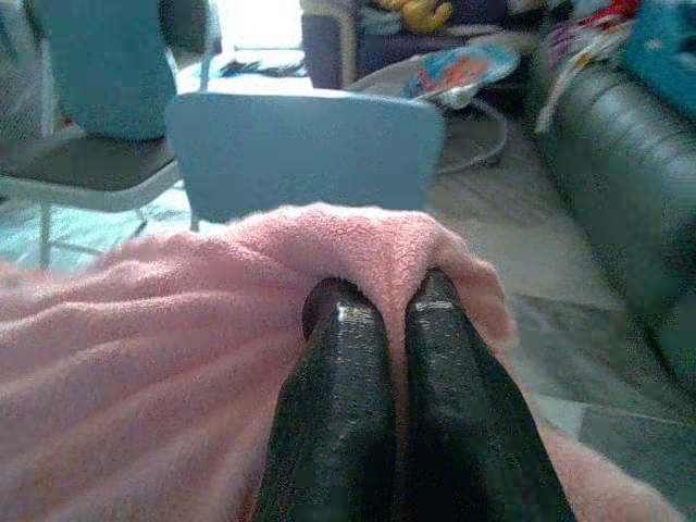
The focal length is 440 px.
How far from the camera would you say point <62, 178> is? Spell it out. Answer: Eighty-four centimetres.
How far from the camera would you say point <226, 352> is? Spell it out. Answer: Ten centimetres.
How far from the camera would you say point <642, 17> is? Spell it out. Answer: One hundred five centimetres.
